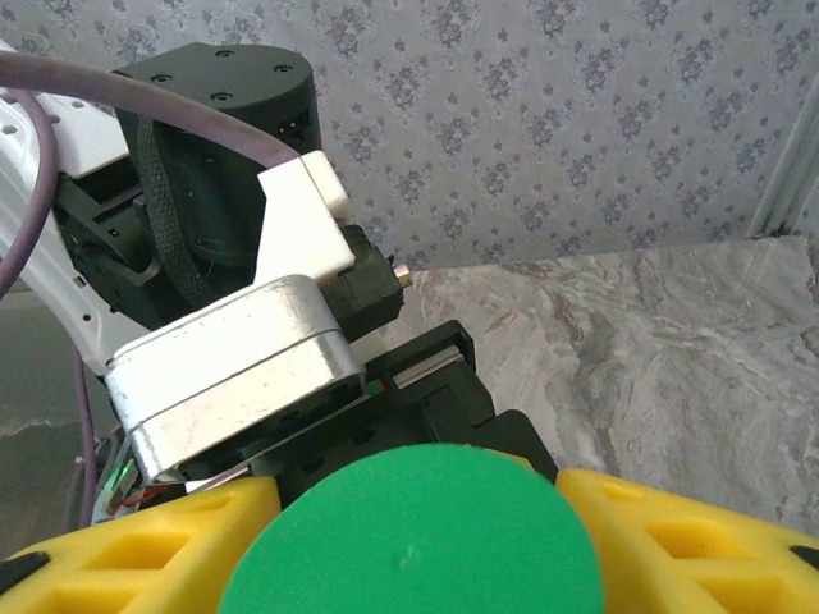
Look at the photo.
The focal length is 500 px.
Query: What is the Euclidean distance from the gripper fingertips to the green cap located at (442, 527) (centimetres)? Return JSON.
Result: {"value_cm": 3.2}
